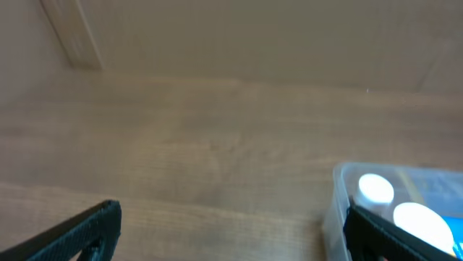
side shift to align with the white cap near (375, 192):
127 mm right.
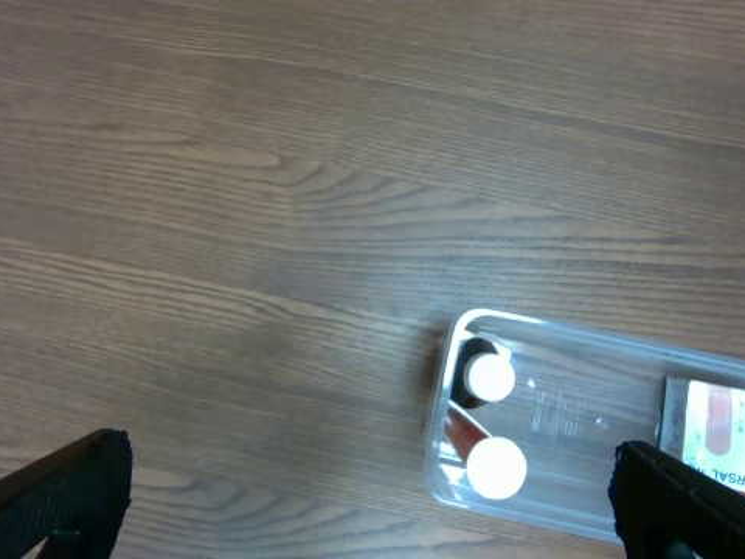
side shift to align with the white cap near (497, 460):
73 mm right.
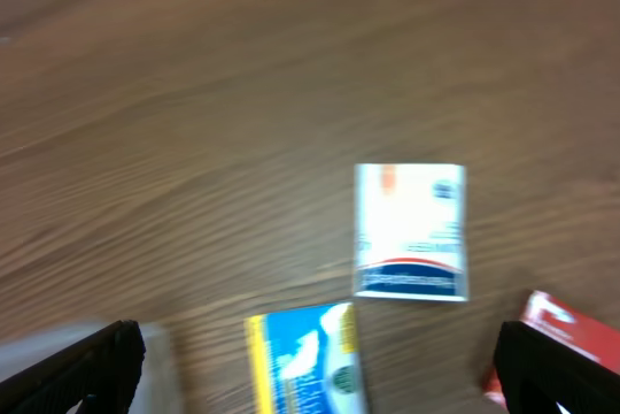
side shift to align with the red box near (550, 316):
172 mm right.
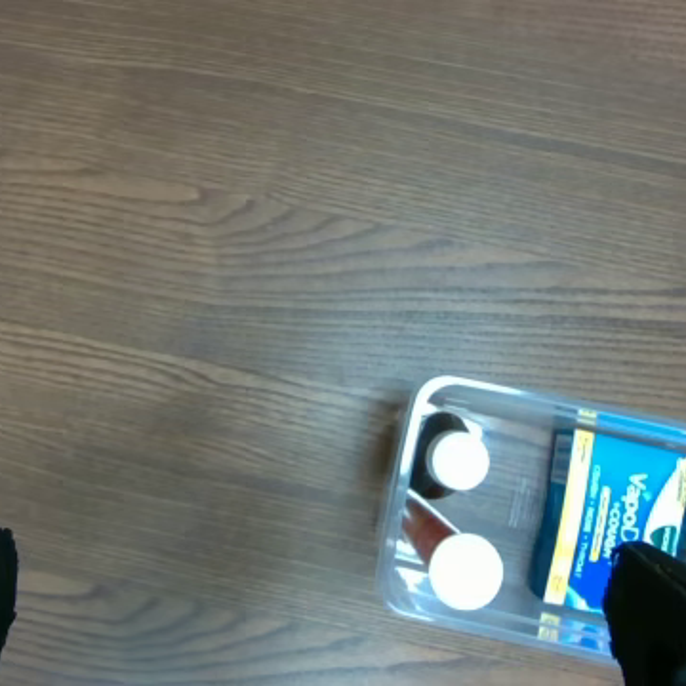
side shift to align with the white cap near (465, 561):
73 mm right.
